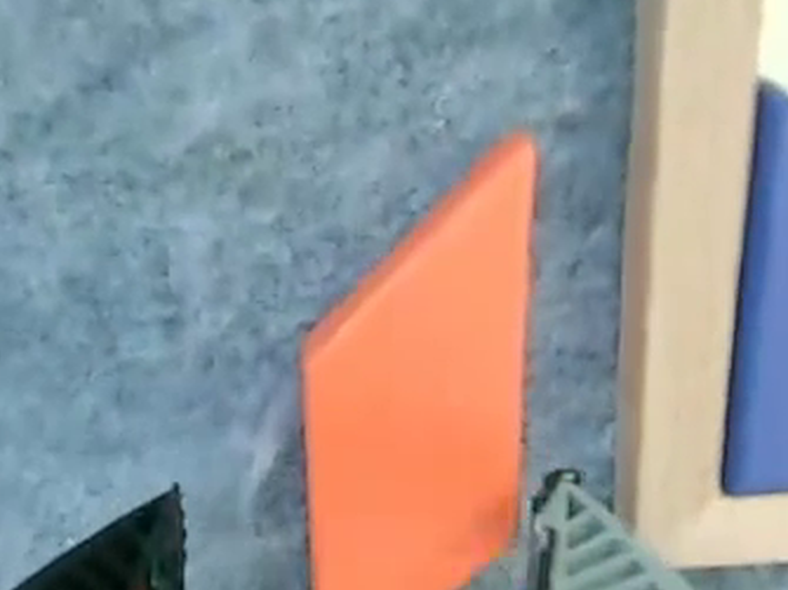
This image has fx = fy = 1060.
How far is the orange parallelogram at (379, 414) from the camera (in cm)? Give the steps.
Actual span ≈ 2.6 cm
Edges: (302, 411), (522, 420)
Span in pixels = sqrt((522 - 302)^2 + (420 - 411)^2) = 220 px
Distance = focal length * actual span / span in pixels = 1060 * 2.6 / 220 = 12.5 cm
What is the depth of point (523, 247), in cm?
11.8
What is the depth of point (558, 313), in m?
0.127
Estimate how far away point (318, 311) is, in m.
0.128
